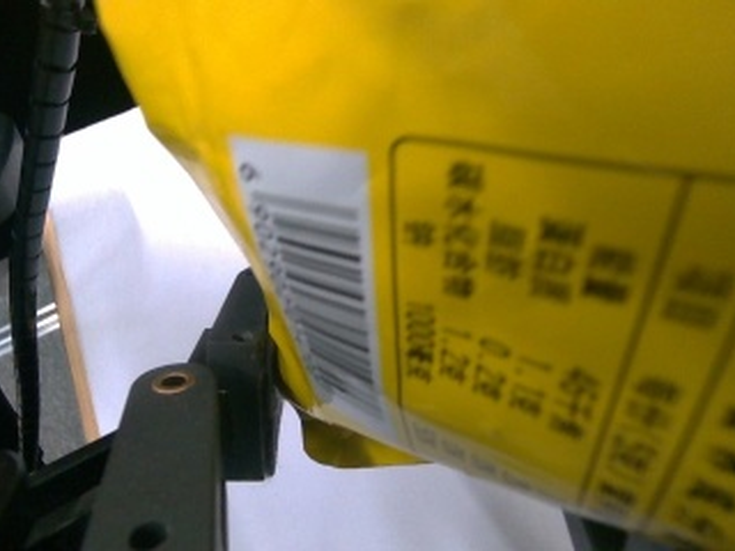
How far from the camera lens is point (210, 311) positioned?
8.28 inches

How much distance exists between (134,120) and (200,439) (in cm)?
31.0

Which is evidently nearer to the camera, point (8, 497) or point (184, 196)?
point (8, 497)

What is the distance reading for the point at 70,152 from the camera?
302 millimetres

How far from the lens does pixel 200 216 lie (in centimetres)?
25.0

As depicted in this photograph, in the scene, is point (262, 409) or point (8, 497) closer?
point (8, 497)

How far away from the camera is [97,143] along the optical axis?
1.001ft

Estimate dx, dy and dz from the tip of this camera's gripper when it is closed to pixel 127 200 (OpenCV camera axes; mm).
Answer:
(-132, -47, 152)

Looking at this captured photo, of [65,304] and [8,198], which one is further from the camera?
[65,304]

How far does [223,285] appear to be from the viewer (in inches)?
8.60

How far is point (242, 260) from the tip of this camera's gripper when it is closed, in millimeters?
130

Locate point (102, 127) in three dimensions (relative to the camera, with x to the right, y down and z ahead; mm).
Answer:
(-175, -98, 317)

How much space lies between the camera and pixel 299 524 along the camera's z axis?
15.3 cm

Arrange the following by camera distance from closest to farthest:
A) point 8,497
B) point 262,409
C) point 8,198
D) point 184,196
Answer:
point 8,497 < point 262,409 < point 8,198 < point 184,196

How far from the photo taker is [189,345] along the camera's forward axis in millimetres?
199

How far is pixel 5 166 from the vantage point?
0.187m

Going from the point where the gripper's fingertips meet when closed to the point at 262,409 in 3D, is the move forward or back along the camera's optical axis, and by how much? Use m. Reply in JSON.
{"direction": "back", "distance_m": 0.028}

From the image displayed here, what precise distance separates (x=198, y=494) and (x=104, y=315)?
184mm

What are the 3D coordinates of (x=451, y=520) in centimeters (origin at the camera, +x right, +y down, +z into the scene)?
(2.5, 7.3, 15.0)

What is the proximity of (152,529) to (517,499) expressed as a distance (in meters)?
0.127

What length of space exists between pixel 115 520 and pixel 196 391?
24 mm

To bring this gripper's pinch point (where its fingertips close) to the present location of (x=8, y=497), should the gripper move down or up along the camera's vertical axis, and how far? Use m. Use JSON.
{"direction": "down", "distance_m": 0.020}

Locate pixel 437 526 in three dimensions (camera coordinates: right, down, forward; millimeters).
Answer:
(21, 75, 149)

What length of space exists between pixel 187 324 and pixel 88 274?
0.219 ft

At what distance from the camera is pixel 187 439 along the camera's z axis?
6.5 centimetres

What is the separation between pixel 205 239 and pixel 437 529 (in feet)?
0.534

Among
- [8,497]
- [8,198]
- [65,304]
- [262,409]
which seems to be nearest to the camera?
[8,497]
